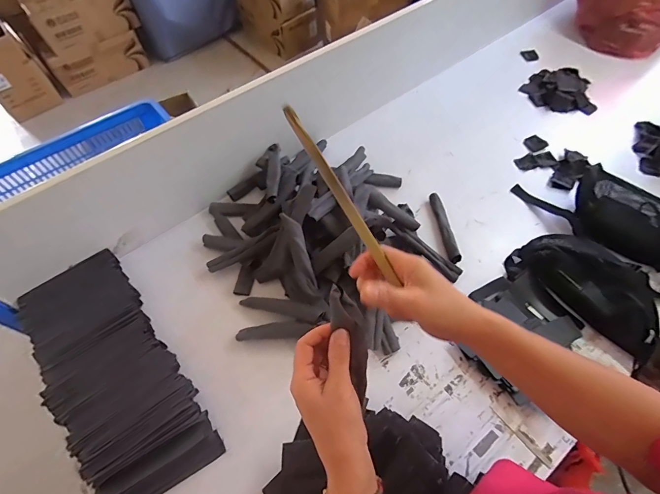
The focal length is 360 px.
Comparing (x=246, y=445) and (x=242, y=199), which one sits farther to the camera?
(x=242, y=199)

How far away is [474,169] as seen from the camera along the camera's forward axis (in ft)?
3.19

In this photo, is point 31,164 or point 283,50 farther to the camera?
point 283,50

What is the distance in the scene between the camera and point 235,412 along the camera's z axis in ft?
2.17

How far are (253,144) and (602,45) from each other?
1.22 meters

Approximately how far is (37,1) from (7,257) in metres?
2.20

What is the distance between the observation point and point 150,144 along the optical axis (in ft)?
2.80

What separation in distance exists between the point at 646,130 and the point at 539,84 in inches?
12.39

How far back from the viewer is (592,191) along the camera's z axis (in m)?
0.88

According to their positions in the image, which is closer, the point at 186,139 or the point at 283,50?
the point at 186,139

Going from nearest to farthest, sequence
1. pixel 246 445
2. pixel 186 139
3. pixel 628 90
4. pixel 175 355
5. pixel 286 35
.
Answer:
pixel 246 445
pixel 175 355
pixel 186 139
pixel 628 90
pixel 286 35

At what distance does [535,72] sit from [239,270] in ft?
3.77

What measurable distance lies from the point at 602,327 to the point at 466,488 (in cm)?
43.9

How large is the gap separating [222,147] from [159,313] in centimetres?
42.8

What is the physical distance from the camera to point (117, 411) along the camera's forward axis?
0.64 meters

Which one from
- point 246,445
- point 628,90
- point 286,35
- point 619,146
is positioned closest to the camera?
point 246,445

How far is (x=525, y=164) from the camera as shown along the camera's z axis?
0.97 meters

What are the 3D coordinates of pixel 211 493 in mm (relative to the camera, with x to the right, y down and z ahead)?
(-196, 407, 598)

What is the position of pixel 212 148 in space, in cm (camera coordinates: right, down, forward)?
(-29.6, -24.6, 90.7)

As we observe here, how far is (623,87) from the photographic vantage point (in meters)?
1.22

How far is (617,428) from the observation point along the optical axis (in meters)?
0.34

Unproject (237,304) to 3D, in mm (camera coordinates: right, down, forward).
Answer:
(-197, 122, 766)

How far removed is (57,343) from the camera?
0.69 meters
